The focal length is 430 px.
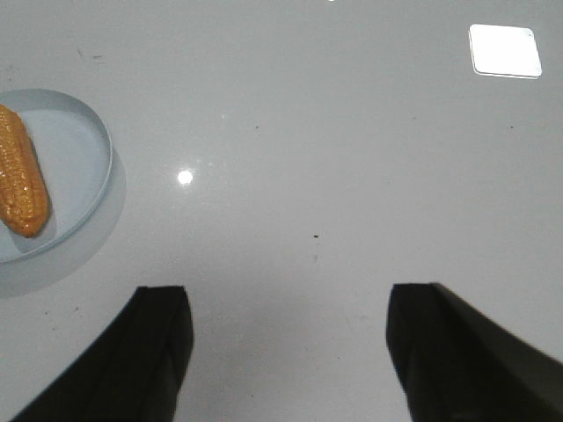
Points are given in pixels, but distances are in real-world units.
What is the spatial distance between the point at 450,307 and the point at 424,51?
18.15 inches

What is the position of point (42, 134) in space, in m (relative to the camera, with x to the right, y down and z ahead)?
(-0.233, -0.066, 0.432)

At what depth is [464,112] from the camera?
17.92 inches

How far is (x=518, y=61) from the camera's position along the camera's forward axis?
1.611ft

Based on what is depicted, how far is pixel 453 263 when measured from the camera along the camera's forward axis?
37.7 cm

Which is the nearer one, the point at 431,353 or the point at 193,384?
the point at 431,353

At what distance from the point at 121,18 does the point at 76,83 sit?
105 millimetres

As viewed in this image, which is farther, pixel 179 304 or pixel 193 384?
pixel 193 384

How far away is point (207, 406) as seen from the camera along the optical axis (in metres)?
0.32

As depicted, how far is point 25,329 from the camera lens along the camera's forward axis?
1.132ft

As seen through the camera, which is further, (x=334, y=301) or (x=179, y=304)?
(x=334, y=301)

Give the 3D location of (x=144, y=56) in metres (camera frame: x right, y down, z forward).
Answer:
(-0.148, -0.160, 0.483)

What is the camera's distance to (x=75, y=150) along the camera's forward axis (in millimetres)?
424

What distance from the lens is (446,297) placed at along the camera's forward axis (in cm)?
10.2

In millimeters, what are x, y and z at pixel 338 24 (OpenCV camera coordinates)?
(70, -208, 514)

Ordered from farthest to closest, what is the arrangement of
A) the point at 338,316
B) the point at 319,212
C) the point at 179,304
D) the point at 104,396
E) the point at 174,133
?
the point at 174,133, the point at 319,212, the point at 338,316, the point at 179,304, the point at 104,396

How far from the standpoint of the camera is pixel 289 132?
1.440 feet

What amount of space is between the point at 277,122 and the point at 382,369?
0.25 meters

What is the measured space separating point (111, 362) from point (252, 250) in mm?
295

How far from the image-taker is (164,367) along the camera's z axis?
3.48 inches

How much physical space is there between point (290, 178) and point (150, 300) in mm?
315

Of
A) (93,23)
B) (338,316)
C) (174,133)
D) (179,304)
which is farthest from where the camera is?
(93,23)

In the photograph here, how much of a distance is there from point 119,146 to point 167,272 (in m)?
0.14
